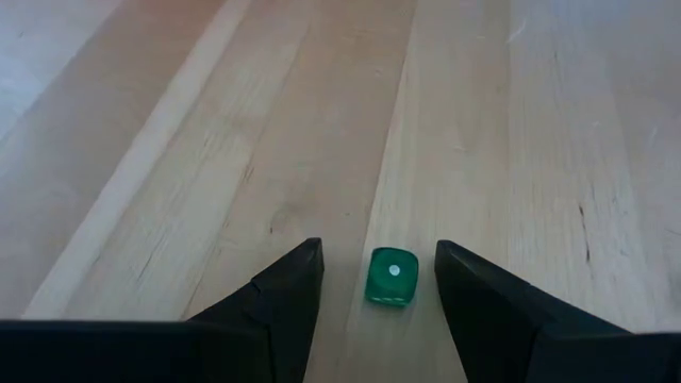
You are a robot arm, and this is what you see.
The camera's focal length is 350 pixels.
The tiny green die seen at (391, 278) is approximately 15 mm in width.
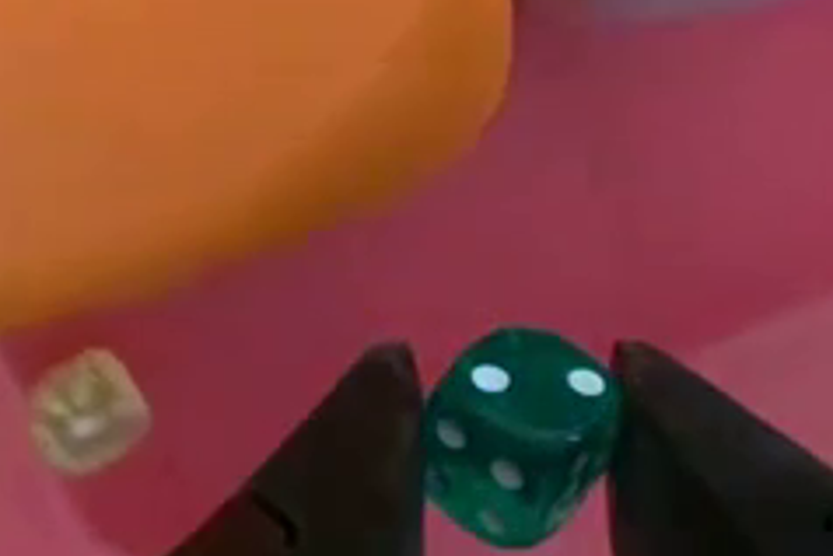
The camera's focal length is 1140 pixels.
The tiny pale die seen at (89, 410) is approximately 16 mm in width.
